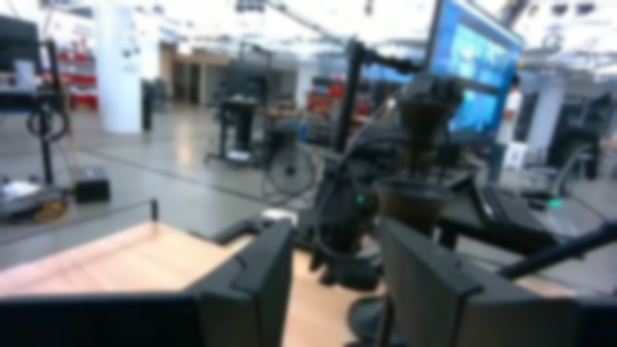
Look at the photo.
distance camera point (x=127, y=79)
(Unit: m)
Roughly 4.84 m.
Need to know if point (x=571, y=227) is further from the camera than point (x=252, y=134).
No
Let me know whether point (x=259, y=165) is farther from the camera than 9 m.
No
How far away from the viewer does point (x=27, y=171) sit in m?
About 2.90 m from the camera.
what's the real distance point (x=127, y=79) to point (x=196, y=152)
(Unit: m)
About 1.68 m, straight-line.
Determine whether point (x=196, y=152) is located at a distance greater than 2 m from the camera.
Yes
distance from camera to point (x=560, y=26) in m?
Roughly 4.56 m from the viewpoint.
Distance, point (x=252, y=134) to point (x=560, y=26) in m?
The distance is about 4.80 m.
